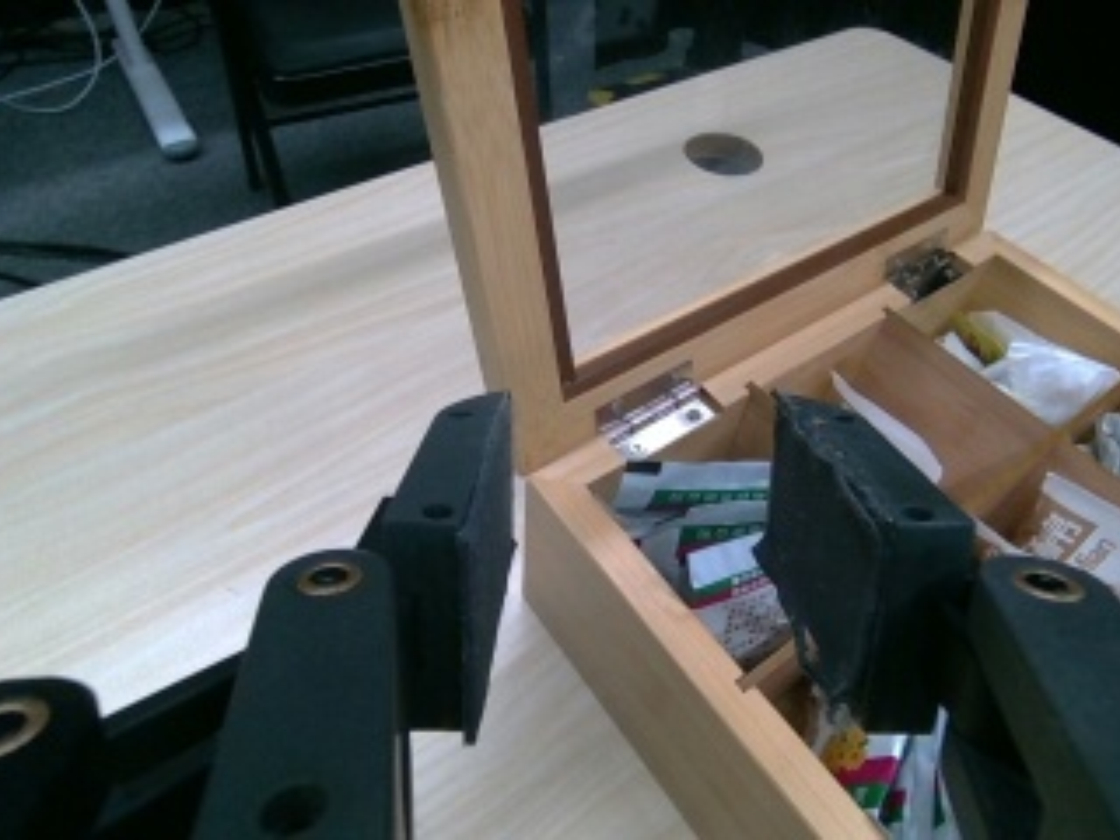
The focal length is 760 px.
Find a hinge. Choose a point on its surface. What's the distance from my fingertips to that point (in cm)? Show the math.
Where the fingertips would meet: at (645, 470), depth ≈ 11.4 cm
Hinge: at (666, 411), depth ≈ 23.5 cm
Forward = object depth − fingertip depth = 23.5 − 11.4 = 12.1 cm
Right of the fingertips ≈ 1.7 cm
Down from the fingertips ≈ -1.0 cm
Straight-line distance = √(forward² + right² + down²) = √(12.1² + 1.7² + (-1.0)²) = 12.3 cm
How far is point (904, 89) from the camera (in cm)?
26.3
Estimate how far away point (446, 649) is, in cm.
7.7
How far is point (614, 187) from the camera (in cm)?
21.0
